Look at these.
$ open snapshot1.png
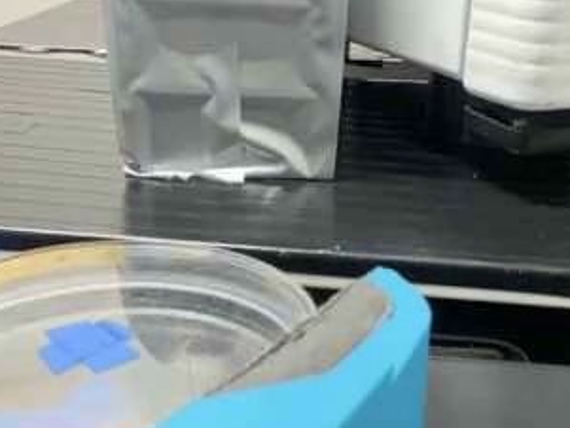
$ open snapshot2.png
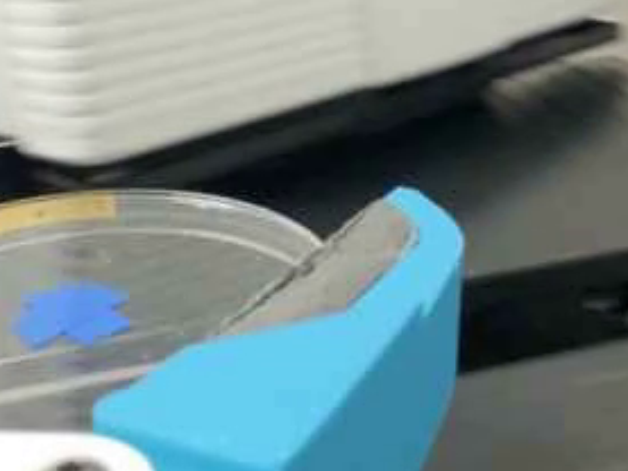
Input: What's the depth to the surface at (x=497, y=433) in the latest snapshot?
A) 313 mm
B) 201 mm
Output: B)
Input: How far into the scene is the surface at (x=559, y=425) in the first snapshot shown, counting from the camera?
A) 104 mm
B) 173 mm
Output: B)
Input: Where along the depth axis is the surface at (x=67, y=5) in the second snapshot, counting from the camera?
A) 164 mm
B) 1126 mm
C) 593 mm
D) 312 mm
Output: D)
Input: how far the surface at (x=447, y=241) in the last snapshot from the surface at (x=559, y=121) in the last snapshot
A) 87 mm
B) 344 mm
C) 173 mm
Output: B)
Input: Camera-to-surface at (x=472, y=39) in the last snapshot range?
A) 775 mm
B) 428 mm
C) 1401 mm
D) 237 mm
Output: B)
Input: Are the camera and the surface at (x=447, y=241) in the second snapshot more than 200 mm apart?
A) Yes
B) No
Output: B)
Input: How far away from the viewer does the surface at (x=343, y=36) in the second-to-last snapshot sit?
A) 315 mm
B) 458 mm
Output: A)
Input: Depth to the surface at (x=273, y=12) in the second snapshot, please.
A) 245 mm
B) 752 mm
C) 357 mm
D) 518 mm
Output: C)
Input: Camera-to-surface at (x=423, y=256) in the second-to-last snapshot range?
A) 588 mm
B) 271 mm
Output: B)
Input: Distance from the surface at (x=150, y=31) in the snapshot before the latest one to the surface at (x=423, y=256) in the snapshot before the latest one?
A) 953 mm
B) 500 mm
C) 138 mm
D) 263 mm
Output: C)
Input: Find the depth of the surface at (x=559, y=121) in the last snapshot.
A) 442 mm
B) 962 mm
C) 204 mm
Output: A)
